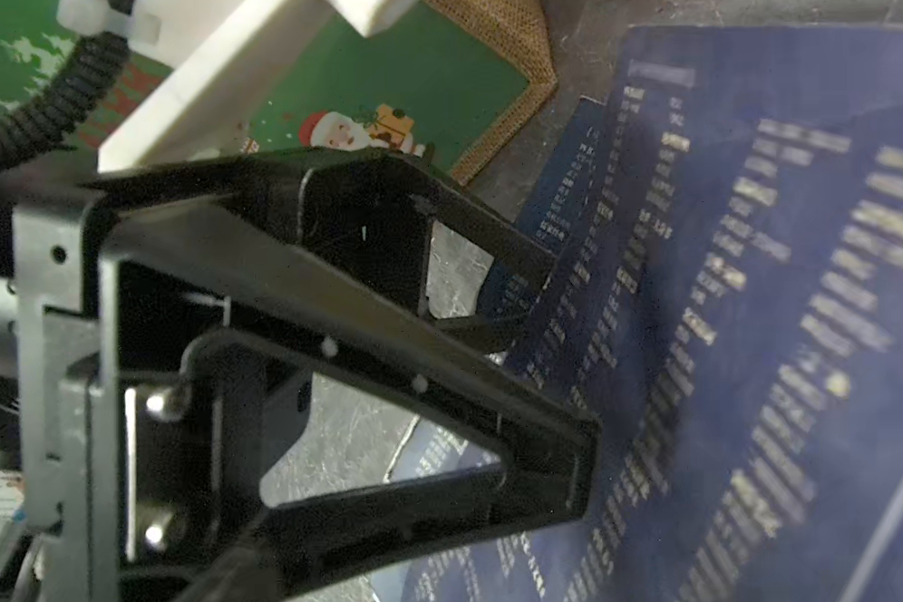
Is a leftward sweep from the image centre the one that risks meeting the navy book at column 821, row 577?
no
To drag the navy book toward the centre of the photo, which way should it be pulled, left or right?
left
